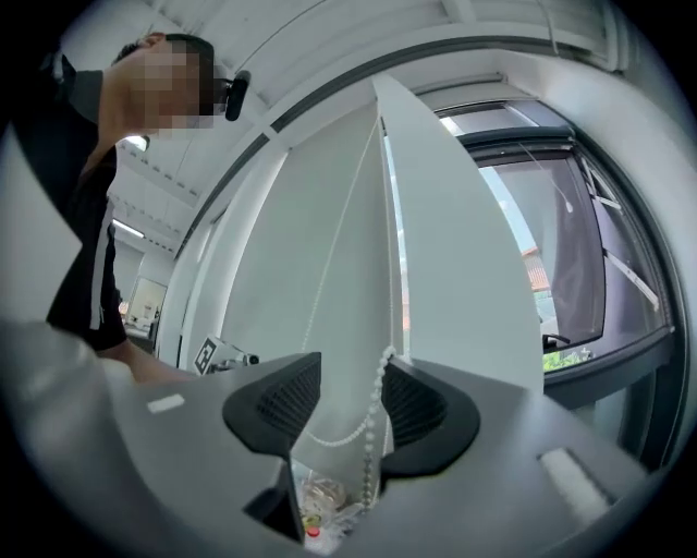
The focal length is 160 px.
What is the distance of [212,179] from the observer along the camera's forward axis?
4.454 ft

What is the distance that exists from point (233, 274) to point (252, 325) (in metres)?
0.355

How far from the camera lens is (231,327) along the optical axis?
537 millimetres

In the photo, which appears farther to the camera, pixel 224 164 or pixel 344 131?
pixel 224 164

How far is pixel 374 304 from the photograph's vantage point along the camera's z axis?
0.959 ft

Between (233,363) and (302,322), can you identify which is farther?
(302,322)

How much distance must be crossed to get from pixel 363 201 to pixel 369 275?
0.215 m

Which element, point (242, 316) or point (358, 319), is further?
point (242, 316)

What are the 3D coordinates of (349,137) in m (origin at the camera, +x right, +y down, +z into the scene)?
(-0.022, -0.639, 0.636)

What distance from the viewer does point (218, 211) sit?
1689 millimetres

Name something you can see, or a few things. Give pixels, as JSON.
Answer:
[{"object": "chain", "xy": [376, 403]}]

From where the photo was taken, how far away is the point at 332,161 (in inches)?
23.62

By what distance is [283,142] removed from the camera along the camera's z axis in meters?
1.030

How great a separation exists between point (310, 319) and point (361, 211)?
0.937ft

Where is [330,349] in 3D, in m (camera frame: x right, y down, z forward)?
(-0.045, 0.143, 0.300)

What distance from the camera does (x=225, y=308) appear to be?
2.018 feet

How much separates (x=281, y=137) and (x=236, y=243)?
0.973 meters

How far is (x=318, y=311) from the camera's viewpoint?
0.350m
